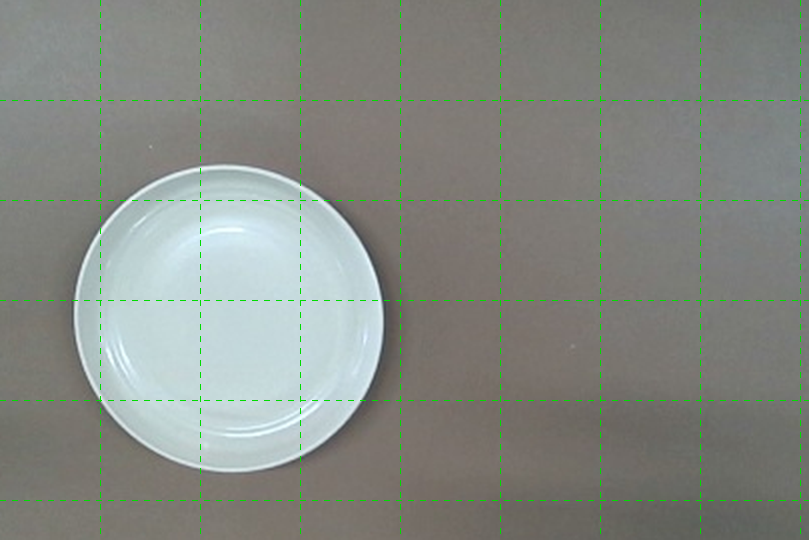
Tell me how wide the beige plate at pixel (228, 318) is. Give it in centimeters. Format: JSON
{"value_cm": 19.9}

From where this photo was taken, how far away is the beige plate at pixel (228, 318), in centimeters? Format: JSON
{"value_cm": 51.3}

